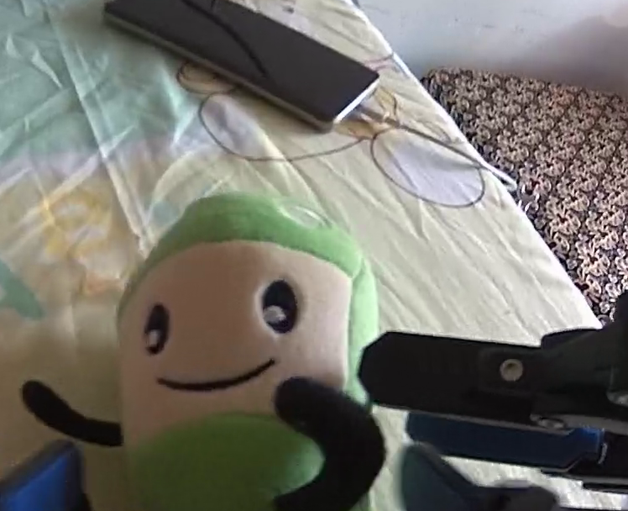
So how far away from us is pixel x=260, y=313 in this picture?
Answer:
Roughly 0.149 meters
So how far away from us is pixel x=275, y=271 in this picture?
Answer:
Roughly 0.152 meters
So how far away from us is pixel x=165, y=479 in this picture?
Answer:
Roughly 0.139 meters
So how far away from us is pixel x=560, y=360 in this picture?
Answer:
Roughly 0.120 meters
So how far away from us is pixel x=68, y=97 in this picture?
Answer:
Roughly 0.296 meters
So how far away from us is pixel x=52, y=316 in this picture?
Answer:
Roughly 0.211 meters
